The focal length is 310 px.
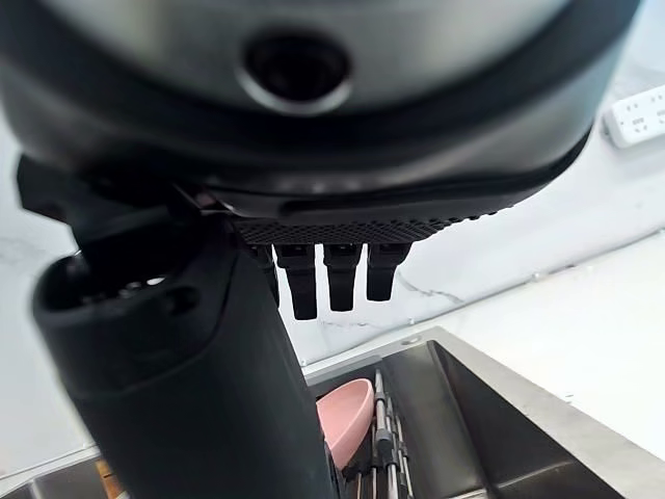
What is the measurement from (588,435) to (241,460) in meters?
0.128

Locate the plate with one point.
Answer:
(345,412)

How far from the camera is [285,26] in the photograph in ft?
0.134

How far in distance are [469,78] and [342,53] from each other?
0.76 inches

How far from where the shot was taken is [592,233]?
0.545 meters

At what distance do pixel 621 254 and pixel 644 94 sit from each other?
26.8 cm

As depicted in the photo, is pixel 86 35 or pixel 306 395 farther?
pixel 306 395

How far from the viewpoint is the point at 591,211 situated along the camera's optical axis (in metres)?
0.541

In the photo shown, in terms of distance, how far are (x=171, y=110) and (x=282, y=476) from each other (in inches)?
2.76

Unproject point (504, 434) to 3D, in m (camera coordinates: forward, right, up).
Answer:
(0.180, 0.098, -0.099)

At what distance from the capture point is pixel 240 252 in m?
0.061

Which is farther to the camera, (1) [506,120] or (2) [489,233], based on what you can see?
(2) [489,233]

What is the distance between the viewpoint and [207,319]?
5.2 centimetres

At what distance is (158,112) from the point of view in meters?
0.045

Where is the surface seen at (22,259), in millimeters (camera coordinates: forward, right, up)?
(634, -631, 2)

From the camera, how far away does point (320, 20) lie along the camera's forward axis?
41mm

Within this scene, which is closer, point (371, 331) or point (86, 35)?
point (86, 35)

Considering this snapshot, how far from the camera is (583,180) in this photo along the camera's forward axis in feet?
1.762
